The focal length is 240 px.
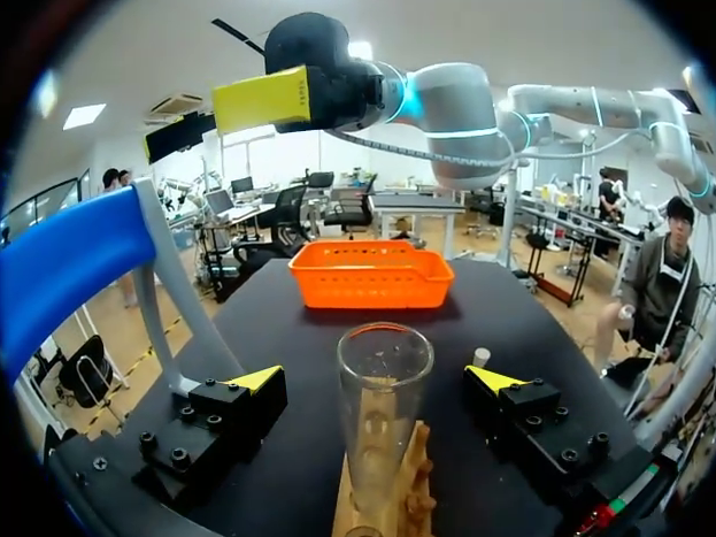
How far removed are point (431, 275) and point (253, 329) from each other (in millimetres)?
387

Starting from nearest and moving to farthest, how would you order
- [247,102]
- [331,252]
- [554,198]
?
[247,102] < [331,252] < [554,198]

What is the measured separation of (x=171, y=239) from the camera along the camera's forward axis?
166 mm

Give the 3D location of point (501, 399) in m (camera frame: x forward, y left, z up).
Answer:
(0.070, -0.054, -0.049)

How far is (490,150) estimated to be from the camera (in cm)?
25.0

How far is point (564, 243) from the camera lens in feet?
10.43

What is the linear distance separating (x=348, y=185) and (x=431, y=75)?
12.806 ft

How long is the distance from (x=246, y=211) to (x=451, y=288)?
1951 millimetres

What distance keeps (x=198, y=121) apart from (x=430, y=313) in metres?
0.43

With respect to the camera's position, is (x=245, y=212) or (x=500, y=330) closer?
(x=500, y=330)

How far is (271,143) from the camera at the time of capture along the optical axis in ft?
15.78

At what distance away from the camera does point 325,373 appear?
307mm

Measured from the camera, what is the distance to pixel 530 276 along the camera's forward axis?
2.01 meters

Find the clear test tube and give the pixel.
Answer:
(384,396)

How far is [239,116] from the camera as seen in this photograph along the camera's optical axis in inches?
2.89

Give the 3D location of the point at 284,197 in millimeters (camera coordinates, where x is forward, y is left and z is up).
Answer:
(1386, 446, 432)

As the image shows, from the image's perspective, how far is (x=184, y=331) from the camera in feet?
5.17

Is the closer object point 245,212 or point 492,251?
point 245,212
